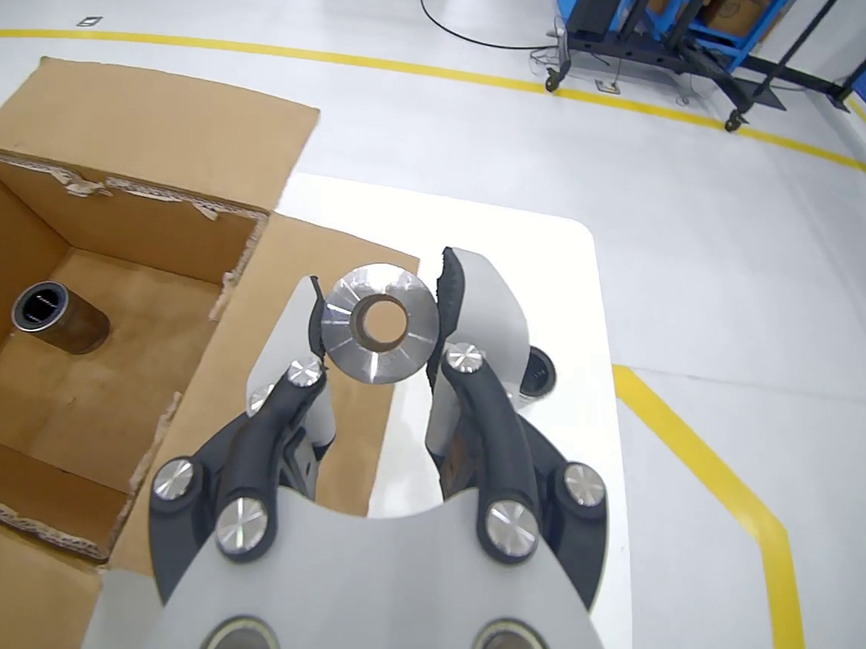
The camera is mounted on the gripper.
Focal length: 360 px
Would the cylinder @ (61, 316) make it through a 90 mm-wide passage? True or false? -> True.
